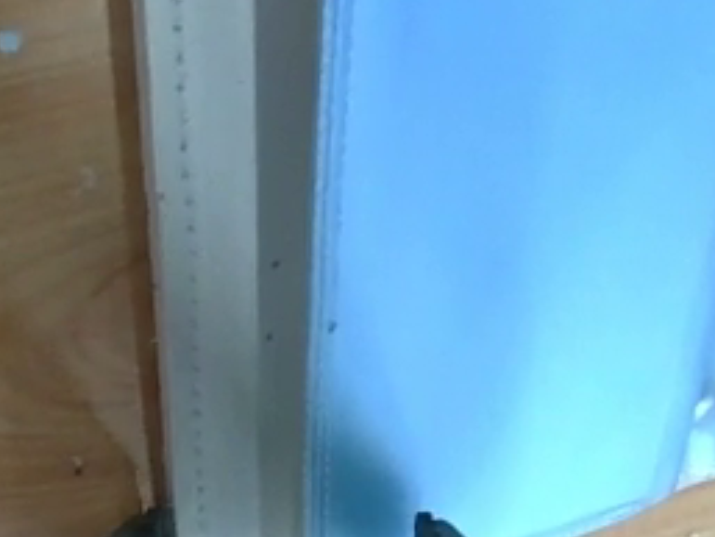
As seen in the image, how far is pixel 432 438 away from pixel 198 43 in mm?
58

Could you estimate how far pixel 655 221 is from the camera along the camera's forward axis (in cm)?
14.8

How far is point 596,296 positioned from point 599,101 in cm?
2.5

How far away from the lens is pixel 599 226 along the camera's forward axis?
0.473 ft

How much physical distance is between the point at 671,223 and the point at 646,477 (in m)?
0.04

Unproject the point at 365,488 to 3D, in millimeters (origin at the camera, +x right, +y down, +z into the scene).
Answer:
(1, 27, 148)

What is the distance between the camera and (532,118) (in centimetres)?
13.3

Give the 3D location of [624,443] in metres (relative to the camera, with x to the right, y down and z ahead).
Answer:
(0.036, 0.024, 0.164)

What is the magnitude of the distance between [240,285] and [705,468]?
0.269ft

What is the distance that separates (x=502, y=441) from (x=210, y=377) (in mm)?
41

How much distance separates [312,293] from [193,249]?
0.01 meters

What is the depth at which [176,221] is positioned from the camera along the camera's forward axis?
12.5 cm

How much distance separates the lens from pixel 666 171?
0.14 meters

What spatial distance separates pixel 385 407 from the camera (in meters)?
0.14

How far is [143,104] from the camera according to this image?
0.390ft

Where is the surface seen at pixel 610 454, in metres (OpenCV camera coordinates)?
(0.034, 0.026, 0.165)

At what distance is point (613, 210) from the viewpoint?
144mm

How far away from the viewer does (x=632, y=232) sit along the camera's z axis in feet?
0.48
